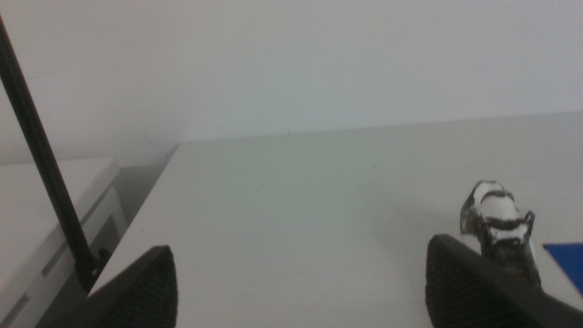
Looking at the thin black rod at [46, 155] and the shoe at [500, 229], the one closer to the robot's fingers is the shoe.
